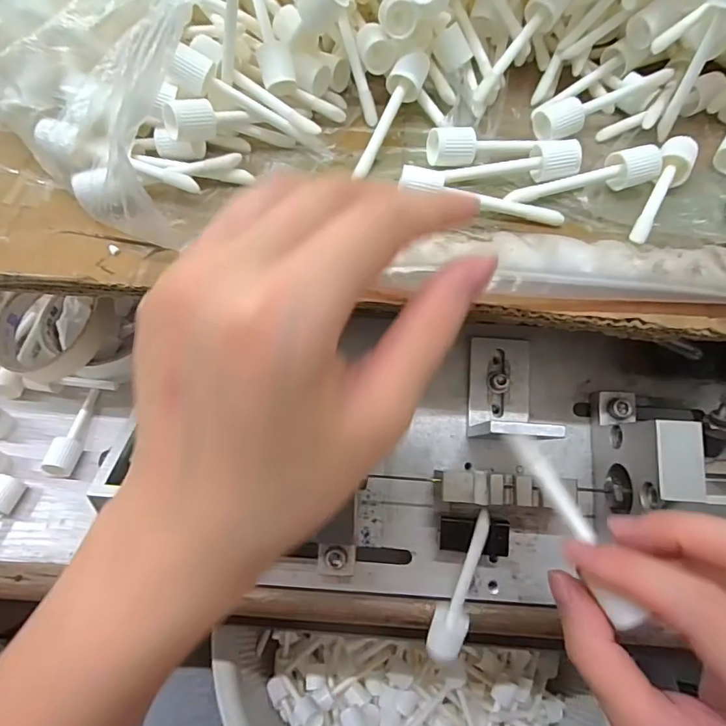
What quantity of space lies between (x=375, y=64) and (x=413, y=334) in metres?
0.212

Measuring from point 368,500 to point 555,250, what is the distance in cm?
16.8

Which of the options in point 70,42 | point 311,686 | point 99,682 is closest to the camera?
point 99,682

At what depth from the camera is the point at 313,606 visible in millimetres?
277

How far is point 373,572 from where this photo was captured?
10.91 inches

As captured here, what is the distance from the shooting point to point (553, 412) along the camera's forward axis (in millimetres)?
291

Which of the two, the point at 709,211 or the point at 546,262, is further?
the point at 709,211

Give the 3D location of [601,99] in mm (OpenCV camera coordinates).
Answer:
(135, -149, 275)

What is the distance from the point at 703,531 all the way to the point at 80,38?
34.2 centimetres

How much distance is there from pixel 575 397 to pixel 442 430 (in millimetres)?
83

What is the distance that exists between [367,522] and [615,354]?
0.180 m

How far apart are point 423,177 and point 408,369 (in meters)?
0.131

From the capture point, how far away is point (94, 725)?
0.131 m

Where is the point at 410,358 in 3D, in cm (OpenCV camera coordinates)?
(1.3, -0.1, 13.2)

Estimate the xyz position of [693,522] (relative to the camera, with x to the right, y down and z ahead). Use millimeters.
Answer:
(115, 55, 169)

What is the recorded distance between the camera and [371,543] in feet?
0.914

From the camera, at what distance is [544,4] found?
0.268 m

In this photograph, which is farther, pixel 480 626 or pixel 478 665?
pixel 478 665

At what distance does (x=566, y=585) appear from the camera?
0.625 ft

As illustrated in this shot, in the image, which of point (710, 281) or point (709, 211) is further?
point (709, 211)

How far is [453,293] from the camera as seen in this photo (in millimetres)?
138

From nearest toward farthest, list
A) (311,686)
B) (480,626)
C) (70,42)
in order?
(70,42)
(480,626)
(311,686)

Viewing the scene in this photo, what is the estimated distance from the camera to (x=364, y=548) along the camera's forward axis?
0.278 meters
